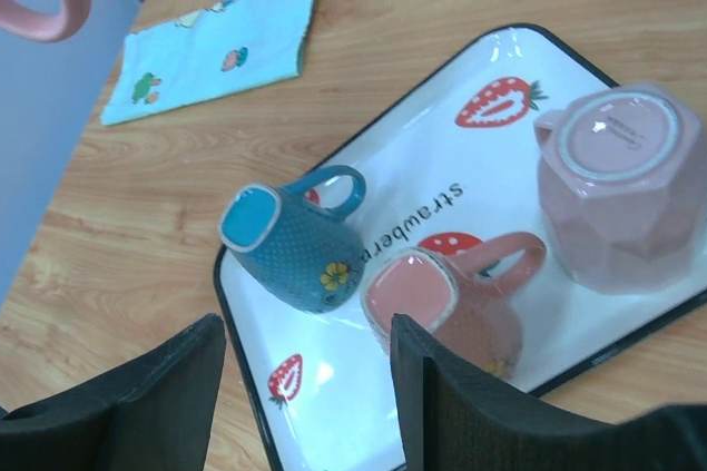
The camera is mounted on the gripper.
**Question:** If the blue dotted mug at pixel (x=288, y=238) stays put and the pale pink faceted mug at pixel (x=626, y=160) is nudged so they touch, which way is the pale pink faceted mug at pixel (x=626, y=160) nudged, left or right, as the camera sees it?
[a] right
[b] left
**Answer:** [b]

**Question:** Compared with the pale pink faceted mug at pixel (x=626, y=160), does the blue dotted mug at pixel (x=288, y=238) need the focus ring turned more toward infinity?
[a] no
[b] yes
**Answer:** [b]

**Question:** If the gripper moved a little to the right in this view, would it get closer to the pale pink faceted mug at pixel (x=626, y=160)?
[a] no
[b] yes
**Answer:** [b]

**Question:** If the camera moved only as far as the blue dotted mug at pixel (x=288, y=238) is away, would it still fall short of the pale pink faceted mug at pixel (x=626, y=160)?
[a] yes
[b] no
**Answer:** [b]

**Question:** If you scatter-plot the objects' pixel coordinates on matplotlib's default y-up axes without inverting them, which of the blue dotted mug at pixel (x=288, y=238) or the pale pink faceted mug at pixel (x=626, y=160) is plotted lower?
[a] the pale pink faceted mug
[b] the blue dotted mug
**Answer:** [a]

